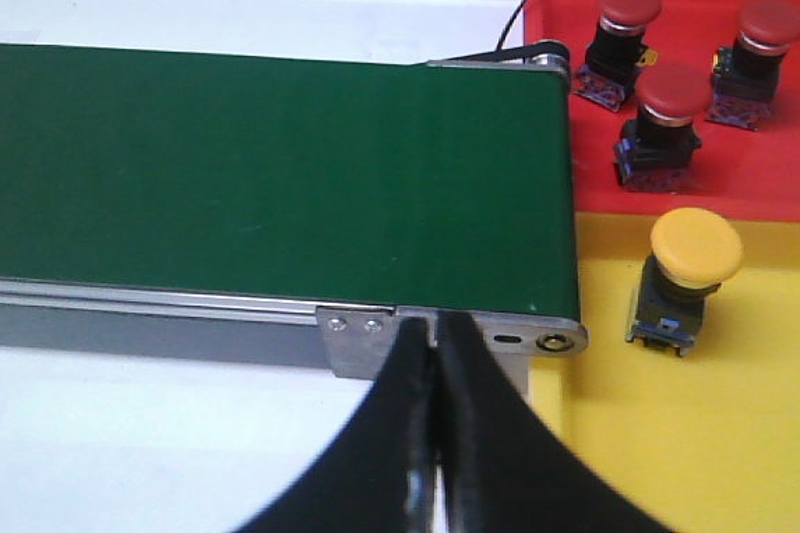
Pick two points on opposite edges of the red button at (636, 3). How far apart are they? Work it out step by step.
Real size ≈ 3.5 cm
Edge pixels: (598, 3), (661, 3)
Size in the image = 661 − 598 = 63 px
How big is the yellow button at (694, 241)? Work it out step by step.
Real size ≈ 3.6 cm
Edge pixels: (678, 208), (715, 283)
Size in the image = √((715 − 678)² + (283 − 208)²) = 84 px
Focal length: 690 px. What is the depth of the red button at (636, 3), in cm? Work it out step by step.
Depth = focal length × real size / size in the image = 690 × 3.5 / 63 = 38.3 cm
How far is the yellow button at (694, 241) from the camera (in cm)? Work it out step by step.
Depth = focal length × real size / size in the image = 690 × 3.6 / 84 = 29.6 cm
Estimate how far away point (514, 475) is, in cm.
6.9
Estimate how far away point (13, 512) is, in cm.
30.6
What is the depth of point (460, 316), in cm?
11.0
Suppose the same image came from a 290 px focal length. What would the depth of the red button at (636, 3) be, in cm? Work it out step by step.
Depth = focal length × real size / size in the image = 290 × 3.5 / 63 = 16.1 cm
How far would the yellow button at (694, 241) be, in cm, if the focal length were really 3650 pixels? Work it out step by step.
Depth = focal length × real size / size in the image = 3650 × 3.6 / 84 = 156.4 cm
